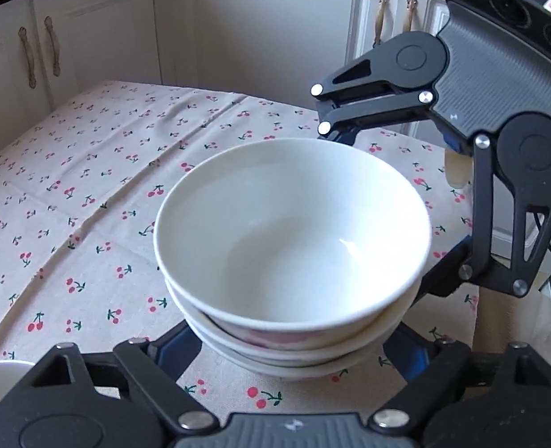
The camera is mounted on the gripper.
Is the cherry-print tablecloth @ (74, 194) at less than 67 cm from the camera?
Yep.

Is pixel (424, 282) at less than 8.6 cm from the camera?
Nope.

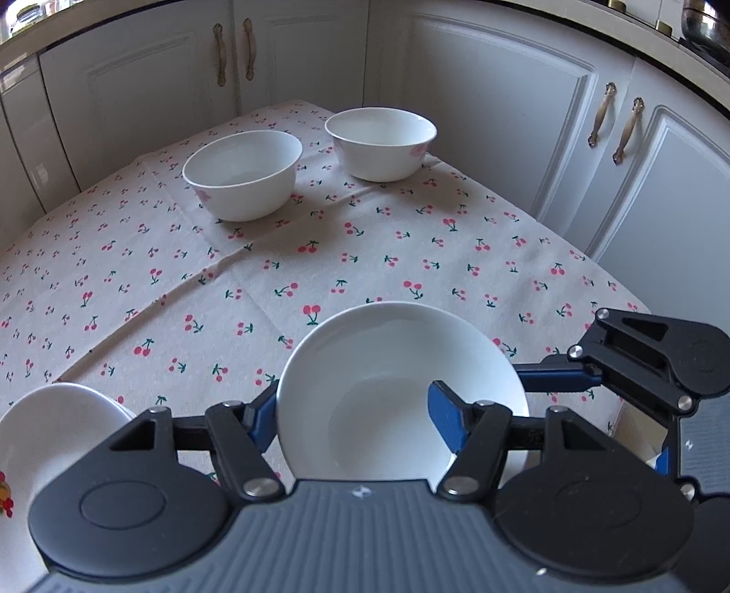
Is the wide white bowl @ (397, 388) at less than 7 cm from the camera?
Nope.

Is the cherry-print tablecloth @ (320, 255) at less than 13 cm from the camera?
Nope.

